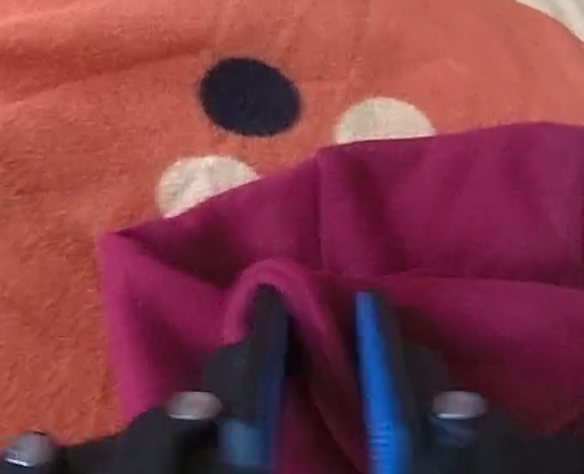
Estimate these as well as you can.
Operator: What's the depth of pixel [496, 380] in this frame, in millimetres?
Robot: I'd estimate 137 millimetres.
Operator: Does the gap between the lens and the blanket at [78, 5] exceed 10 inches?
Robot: No.
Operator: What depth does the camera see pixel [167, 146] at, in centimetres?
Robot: Estimated at 17.1 centimetres.
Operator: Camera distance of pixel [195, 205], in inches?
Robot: Pixel [195, 205] sits about 6.7 inches away.
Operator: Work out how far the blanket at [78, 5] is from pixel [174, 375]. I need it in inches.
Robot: Somewhere around 4.8 inches.
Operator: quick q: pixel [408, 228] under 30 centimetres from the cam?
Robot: Yes.
